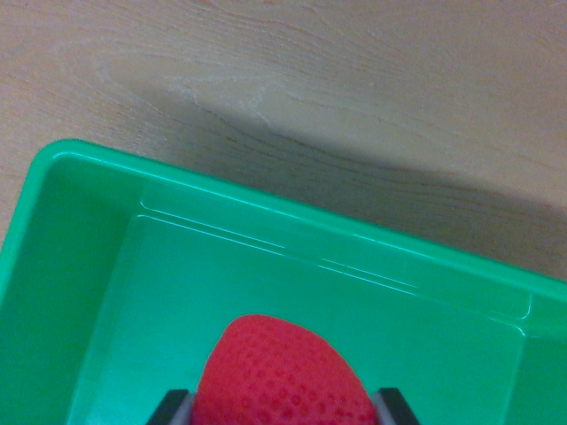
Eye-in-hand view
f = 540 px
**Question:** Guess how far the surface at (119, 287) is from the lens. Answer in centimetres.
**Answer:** Approx. 45.7 centimeters.

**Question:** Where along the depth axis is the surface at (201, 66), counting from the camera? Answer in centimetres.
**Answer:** Approx. 47.3 centimeters.

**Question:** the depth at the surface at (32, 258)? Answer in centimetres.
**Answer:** Approx. 34.8 centimeters.

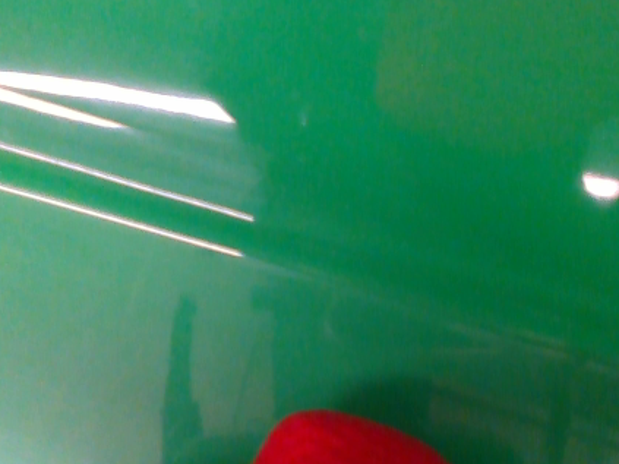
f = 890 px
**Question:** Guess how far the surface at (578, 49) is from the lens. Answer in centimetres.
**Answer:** Approx. 16.6 centimeters.

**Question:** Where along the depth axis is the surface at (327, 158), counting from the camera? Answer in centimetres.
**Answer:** Approx. 16.8 centimeters.

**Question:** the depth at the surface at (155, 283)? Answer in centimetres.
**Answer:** Approx. 16.8 centimeters.

